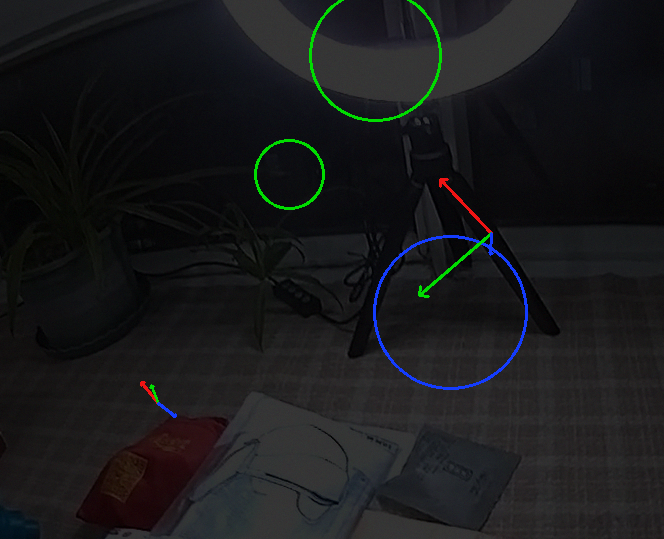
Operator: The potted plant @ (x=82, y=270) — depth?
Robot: Roughly 24 inches from the viewpoint.
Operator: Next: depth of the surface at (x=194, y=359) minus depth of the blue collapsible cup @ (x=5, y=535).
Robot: It's 8 inches farther away.
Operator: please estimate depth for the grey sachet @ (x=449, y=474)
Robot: Maybe 15 inches.
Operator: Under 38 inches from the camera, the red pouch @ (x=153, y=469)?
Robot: yes
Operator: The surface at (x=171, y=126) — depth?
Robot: That's 27 inches.
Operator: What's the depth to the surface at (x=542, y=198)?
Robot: Roughly 24 inches from the viewpoint.
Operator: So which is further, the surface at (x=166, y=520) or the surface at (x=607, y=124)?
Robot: Probably the surface at (x=607, y=124).
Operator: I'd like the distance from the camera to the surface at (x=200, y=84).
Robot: The surface at (x=200, y=84) sits about 25 inches away.
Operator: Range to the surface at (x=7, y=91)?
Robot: 28 inches.
